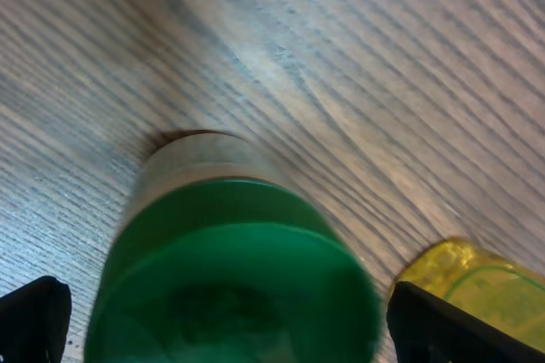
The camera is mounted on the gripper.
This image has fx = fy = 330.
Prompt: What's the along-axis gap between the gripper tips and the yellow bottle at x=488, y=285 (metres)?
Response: About 0.040 m.

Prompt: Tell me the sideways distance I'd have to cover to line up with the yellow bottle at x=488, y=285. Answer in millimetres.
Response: About 118 mm to the right.

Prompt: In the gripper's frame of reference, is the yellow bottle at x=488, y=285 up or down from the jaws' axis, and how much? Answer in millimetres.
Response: The gripper should go 34 mm down.

